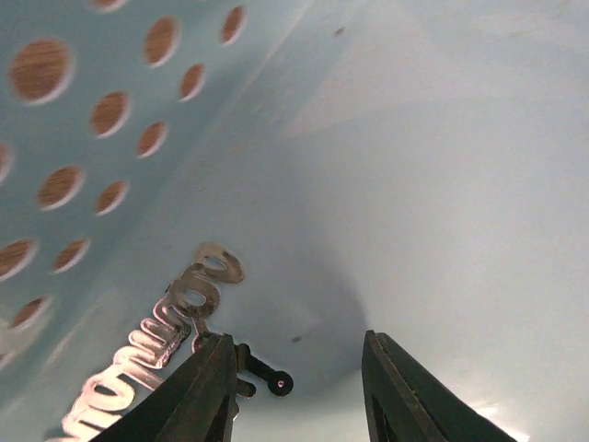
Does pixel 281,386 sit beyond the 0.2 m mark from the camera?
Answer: No
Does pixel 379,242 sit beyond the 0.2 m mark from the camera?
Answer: No
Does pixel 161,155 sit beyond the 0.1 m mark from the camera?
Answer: No
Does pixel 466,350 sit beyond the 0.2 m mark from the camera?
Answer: No
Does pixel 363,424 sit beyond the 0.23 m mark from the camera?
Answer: No
